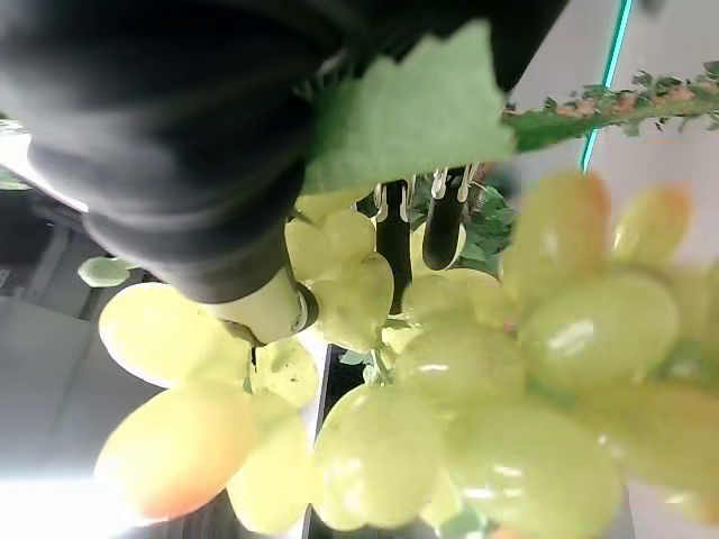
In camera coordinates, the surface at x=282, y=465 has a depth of 13 cm.
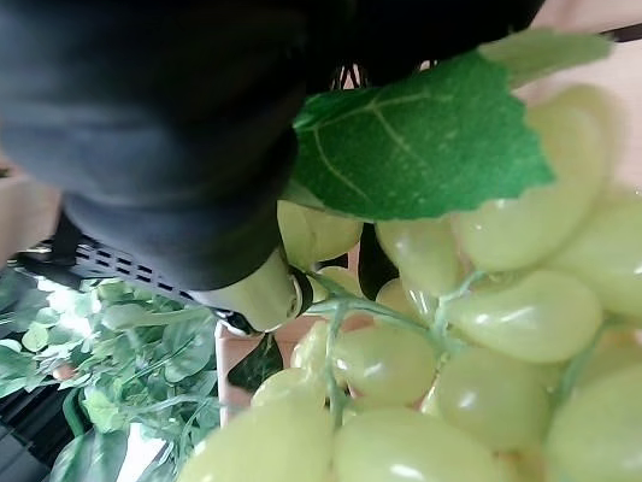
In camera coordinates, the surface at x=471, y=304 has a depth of 8 cm.
